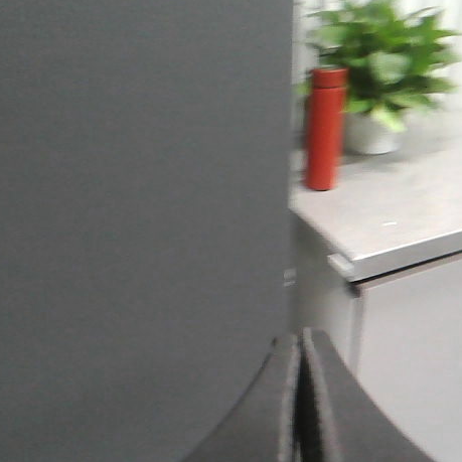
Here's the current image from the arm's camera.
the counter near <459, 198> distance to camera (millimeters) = 966
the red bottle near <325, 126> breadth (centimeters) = 7.1
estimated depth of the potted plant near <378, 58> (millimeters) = 969
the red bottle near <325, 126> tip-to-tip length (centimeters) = 23.8
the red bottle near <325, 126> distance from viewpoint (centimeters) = 91.2
